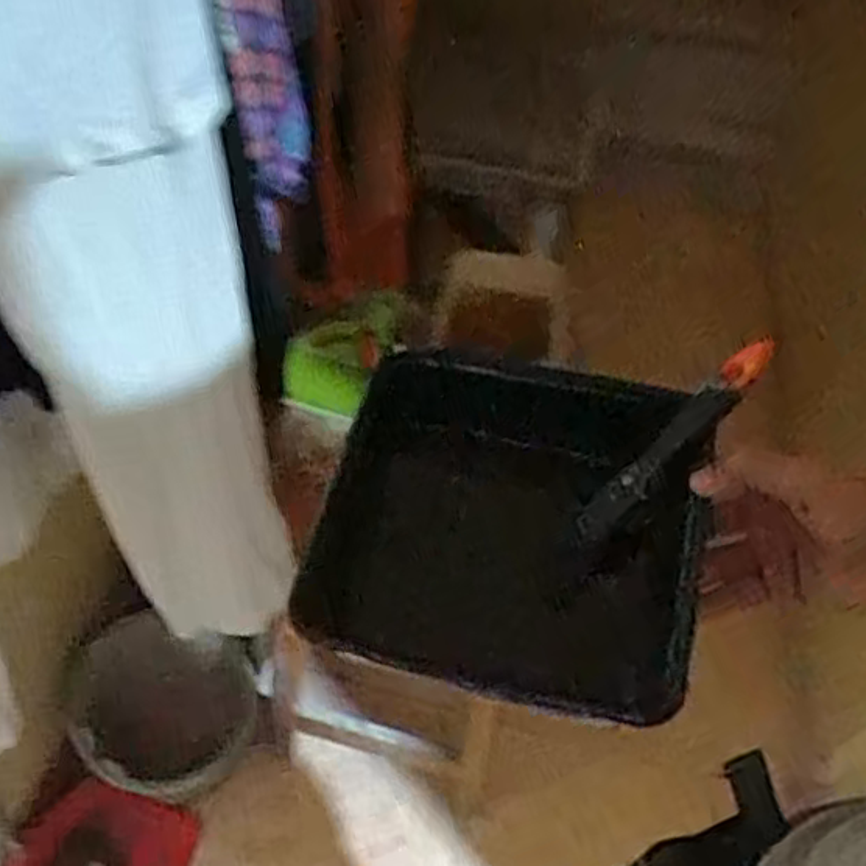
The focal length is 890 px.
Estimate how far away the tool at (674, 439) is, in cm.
49.6
